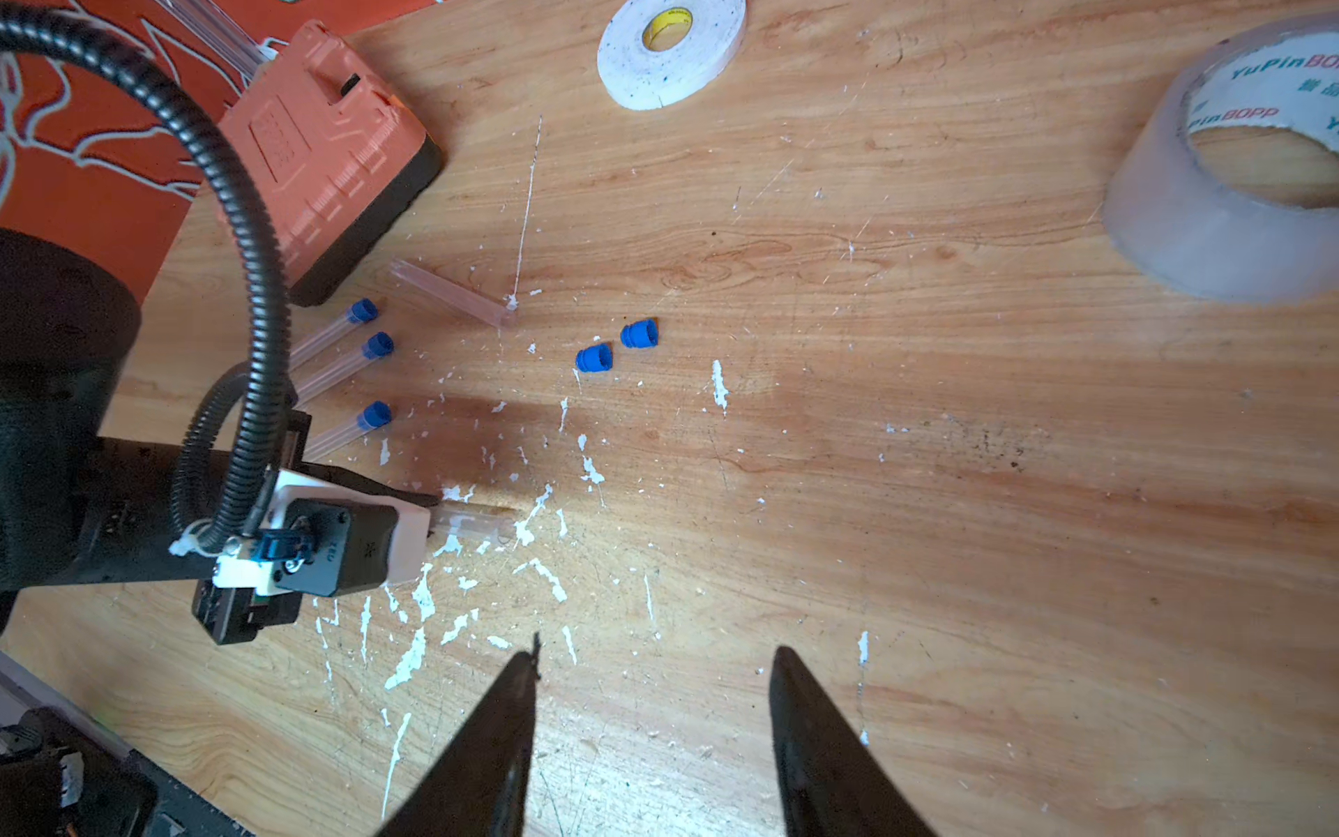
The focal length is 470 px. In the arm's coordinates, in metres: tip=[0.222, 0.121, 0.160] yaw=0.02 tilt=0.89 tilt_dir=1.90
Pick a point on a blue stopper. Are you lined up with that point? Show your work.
Blue stopper: pixel (593, 358)
Going straight down, the gripper lands at: (765, 636)
Error right in the image ≈ -0.093 m
Error up in the image ≈ 0.146 m
Image right, in the arm's axes = (cos(yaw), sin(yaw)) = (cos(0.02), sin(0.02)) = (1.000, 0.020)
Image up, in the arm's axes = (-sin(yaw), cos(yaw)) = (-0.020, 1.000)
Move = error right × image right + error up × image up = -0.093 × (1.000, 0.020) + 0.146 × (-0.020, 1.000) = (-0.096, 0.144) m
Goal = tip + move = (0.222, 0.121) + (-0.096, 0.144) = (0.126, 0.265) m
Distance to move = √((-0.096)² + 0.144²) = 0.173 m
Lined up (within 0.02 m)? 0.173 ≥ 0.02, so no
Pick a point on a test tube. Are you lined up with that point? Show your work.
Test tube: pixel (379, 347)
Going straight down, the gripper lands at: (765, 636)
Error right in the image ≈ -0.285 m
Error up in the image ≈ 0.188 m
Image right, in the arm's axes = (cos(yaw), sin(yaw)) = (cos(0.02), sin(0.02)) = (1.000, 0.020)
Image up, in the arm's axes = (-sin(yaw), cos(yaw)) = (-0.020, 1.000)
Move = error right × image right + error up × image up = -0.285 × (1.000, 0.020) + 0.188 × (-0.020, 1.000) = (-0.289, 0.182) m
Goal = tip + move = (0.222, 0.121) + (-0.289, 0.182) = (-0.067, 0.303) m
Distance to move = √((-0.289)² + 0.182²) = 0.342 m
Lined up (within 0.02 m)? 0.342 ≥ 0.02, so no
